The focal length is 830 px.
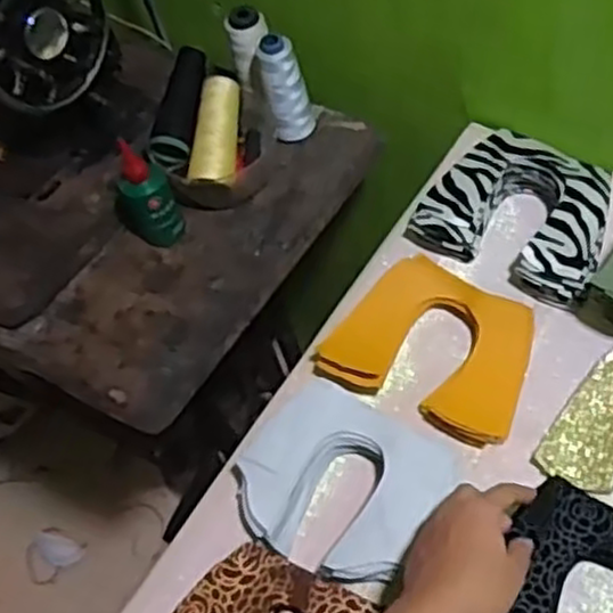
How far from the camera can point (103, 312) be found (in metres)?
0.80

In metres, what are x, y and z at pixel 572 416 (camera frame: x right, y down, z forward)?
(0.209, 0.087, 0.630)

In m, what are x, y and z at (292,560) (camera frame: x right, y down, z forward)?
(-0.009, 0.187, 0.616)

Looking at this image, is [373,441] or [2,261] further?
[2,261]

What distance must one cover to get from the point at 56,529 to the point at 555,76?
1196mm

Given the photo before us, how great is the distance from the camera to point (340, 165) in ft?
2.77

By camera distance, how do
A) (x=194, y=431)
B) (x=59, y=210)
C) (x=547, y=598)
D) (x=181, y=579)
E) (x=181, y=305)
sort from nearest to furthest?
(x=547, y=598) < (x=181, y=579) < (x=181, y=305) < (x=59, y=210) < (x=194, y=431)

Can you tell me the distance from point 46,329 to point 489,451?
16.61 inches

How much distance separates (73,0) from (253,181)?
8.96 inches

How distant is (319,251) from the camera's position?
3.775ft

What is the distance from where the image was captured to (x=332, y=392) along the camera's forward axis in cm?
64.2

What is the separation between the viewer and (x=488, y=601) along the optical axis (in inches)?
18.67

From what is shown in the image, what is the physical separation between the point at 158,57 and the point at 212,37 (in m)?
0.07

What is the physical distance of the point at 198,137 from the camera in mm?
819

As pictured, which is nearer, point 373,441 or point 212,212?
point 373,441

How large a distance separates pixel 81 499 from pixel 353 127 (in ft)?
3.29

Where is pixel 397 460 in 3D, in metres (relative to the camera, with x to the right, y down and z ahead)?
(0.067, 0.113, 0.604)

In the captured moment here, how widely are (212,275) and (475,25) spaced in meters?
0.34

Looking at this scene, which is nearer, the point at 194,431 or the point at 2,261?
the point at 2,261

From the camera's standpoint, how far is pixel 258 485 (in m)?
0.62

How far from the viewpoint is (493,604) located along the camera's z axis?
0.48 meters

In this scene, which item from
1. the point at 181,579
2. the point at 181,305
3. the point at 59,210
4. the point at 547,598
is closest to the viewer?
the point at 547,598

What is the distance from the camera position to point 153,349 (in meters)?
0.75
